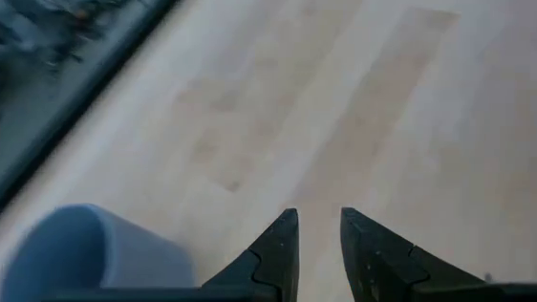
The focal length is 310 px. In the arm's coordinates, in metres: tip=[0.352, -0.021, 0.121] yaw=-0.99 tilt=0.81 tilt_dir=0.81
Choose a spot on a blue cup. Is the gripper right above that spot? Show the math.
Blue cup: at (86, 261)
Going straight down, the gripper lands at: (345, 263)
Offset right in the picture ≈ -0.191 m
Offset up in the picture ≈ 0.001 m
Picture right, in the arm's axes = (cos(yaw), sin(yaw)) = (cos(-0.99), sin(-0.99)) = (0.549, -0.836)
Picture up, in the arm's axes = (-sin(yaw), cos(yaw)) = (0.836, 0.549)
Move = offset right · picture right + offset up · picture up = -0.191 · (0.549, -0.836) + 0.001 · (0.836, 0.549) = (-0.104, 0.160) m
Target = tip + move = (0.352, -0.021) + (-0.104, 0.160) = (0.248, 0.139) m
Distance to move = √((-0.104)² + 0.160²) = 0.191 m
Lined up (within 0.02 m)? 0.191 ≥ 0.02, so no
